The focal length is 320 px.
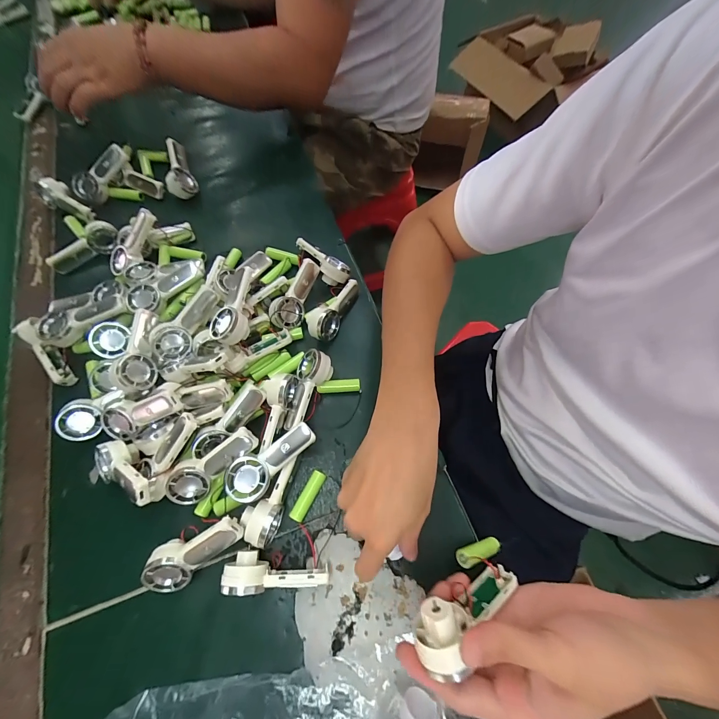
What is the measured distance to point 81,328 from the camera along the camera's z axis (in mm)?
362

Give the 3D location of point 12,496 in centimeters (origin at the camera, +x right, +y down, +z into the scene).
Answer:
(-35.6, 14.0, 32.6)

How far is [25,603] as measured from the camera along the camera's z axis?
0.286 meters

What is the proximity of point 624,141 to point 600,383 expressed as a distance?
0.186 m

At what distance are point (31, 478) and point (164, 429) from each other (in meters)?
0.157

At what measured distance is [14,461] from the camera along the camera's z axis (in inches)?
13.36

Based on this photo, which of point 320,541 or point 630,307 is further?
point 320,541

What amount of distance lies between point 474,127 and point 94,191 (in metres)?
1.153

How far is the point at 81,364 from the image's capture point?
375mm

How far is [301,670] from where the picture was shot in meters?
0.266

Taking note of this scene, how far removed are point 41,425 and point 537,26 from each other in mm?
1740

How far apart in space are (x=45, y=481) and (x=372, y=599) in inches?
13.84

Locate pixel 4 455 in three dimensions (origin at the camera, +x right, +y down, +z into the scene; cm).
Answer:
(-38.1, 10.3, 34.2)

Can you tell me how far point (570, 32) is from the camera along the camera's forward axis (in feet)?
3.791

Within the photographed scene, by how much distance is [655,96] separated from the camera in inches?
7.01

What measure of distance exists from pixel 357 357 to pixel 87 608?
35.4cm

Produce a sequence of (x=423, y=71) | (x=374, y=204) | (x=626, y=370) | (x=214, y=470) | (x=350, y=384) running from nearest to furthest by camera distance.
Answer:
1. (x=626, y=370)
2. (x=214, y=470)
3. (x=350, y=384)
4. (x=423, y=71)
5. (x=374, y=204)

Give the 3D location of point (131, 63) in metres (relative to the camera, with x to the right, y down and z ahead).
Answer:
(-0.303, -0.393, 0.422)

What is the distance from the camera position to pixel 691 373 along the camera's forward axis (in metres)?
0.215

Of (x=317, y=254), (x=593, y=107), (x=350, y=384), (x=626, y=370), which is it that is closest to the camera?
(x=593, y=107)

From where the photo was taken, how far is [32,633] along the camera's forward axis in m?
0.280

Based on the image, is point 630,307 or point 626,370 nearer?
point 630,307
